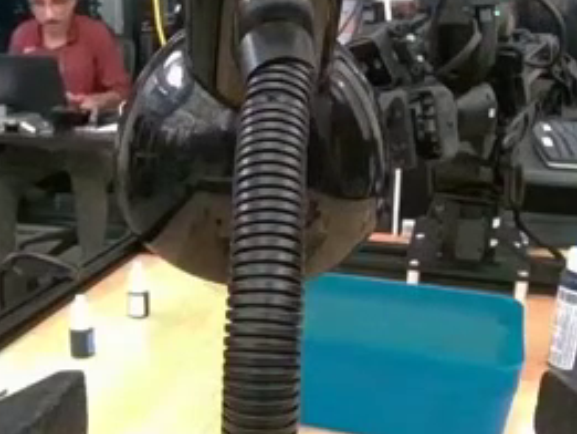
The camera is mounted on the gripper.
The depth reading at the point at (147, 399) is 484 mm.
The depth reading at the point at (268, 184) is 119 mm.
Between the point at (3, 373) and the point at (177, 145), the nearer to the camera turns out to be the point at (177, 145).
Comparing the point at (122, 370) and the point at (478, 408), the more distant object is the point at (122, 370).
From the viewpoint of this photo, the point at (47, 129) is 2147 mm away.
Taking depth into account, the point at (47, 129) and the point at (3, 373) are 1757 mm apart.
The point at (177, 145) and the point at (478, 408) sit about 263 mm from each other.
